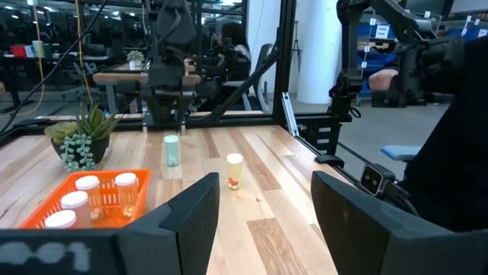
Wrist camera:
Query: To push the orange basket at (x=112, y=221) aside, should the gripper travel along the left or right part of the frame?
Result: Left.
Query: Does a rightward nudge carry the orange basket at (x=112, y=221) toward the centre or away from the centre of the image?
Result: Toward the centre.
